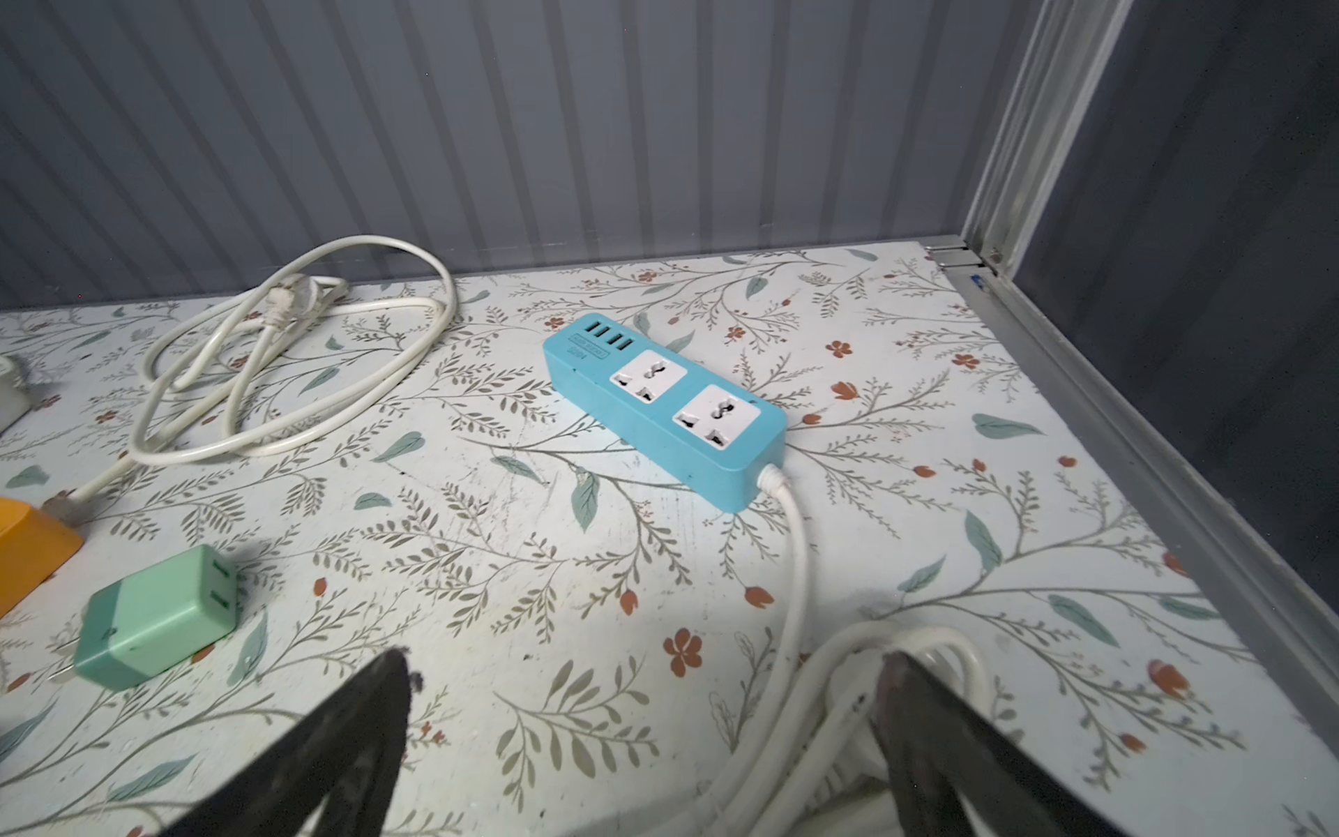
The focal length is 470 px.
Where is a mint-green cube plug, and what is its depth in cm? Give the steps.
Position in the image: (155, 617)
Opposite edges: (131, 574), (178, 663)
Span in pixels = sqrt((178 - 131)^2 + (663 - 574)^2) = 101 px
Physical span: about 4.4 cm
Depth = focal length * physical span / span in pixels = 470 * 4.4 / 101 = 20.5 cm
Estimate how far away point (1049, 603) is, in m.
0.194
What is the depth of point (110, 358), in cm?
40.9
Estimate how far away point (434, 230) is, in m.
0.475
